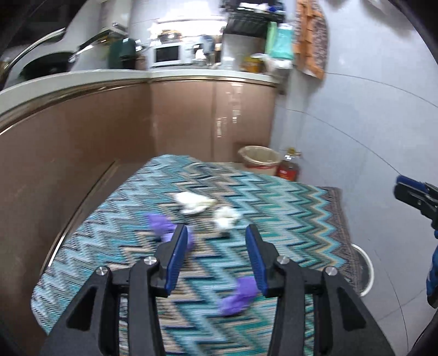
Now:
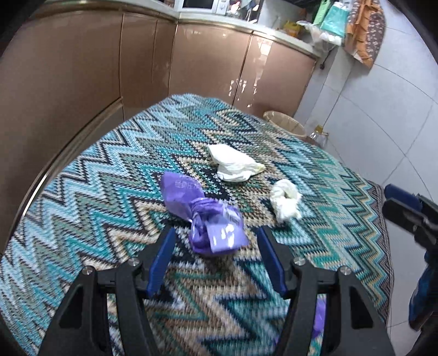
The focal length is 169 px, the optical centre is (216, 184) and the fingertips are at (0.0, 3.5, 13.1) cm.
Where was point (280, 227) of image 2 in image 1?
[222, 237]
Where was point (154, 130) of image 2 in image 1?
[141, 189]
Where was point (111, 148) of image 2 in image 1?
[107, 214]
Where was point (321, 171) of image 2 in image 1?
[267, 193]
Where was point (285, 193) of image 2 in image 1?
[223, 215]
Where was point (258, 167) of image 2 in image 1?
[209, 202]
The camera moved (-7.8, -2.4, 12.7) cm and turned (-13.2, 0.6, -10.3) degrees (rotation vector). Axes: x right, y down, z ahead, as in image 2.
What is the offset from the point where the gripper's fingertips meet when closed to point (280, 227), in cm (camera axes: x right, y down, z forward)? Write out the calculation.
In image 1: (222, 237)
Lens distortion: too large to triangulate
Depth ≈ 18.5 cm
Right of the camera ≈ 7.6 cm
Down from the camera ≈ 5.1 cm
From the fingertips = (right, down, depth) − fingertips = (7.6, 5.1, 18.5) − (0.0, 3.5, 13.1) = (7.6, 1.6, 5.4) cm
Would closing now pinch that exact spot? no
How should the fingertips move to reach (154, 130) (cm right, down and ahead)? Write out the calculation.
In image 1: (141, 189)
Lens distortion: too large to triangulate
Depth ≈ 25.7 cm
Right of the camera ≈ -10.3 cm
Down from the camera ≈ -9.0 cm
From the fingertips = (right, down, depth) − fingertips = (-10.3, -9.0, 25.7) − (0.0, 3.5, 13.1) = (-10.3, -12.5, 12.6) cm
Would closing now pinch that exact spot? no
